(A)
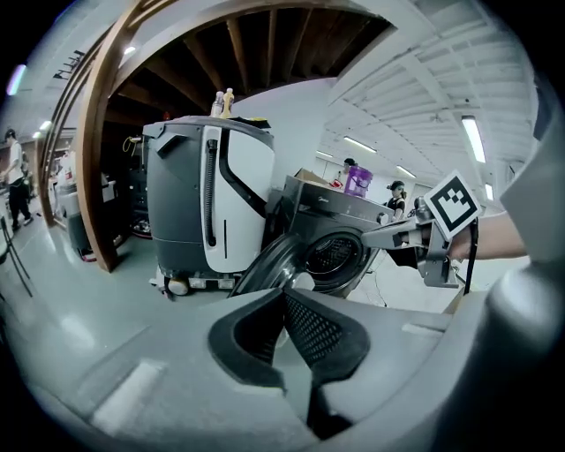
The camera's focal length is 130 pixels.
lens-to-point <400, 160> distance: 334 cm
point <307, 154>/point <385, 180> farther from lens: point <385, 180>
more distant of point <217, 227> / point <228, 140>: point <217, 227>
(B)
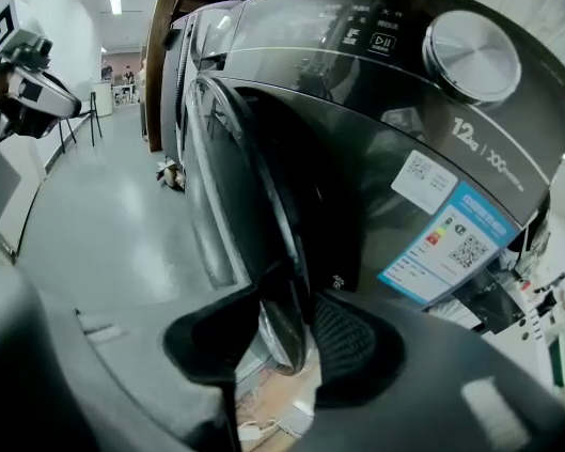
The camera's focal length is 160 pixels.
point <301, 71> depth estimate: 11 cm
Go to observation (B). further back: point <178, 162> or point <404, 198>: point <178, 162>
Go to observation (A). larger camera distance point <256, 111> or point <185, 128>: point <256, 111>
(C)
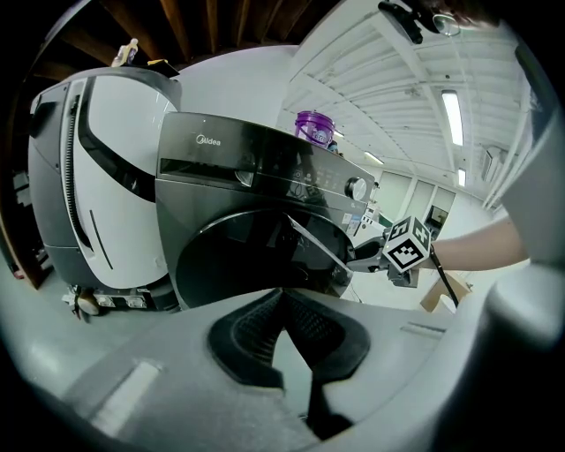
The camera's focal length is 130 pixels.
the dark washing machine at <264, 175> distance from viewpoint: 25 cm
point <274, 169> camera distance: 25 cm
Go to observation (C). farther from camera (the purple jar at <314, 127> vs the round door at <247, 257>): the purple jar
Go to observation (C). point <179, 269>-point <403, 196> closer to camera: point <179, 269>
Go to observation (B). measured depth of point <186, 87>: 47 cm
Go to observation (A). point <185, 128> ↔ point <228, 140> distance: 20 cm
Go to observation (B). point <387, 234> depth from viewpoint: 12 cm
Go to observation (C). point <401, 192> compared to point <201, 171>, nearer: point <201, 171>
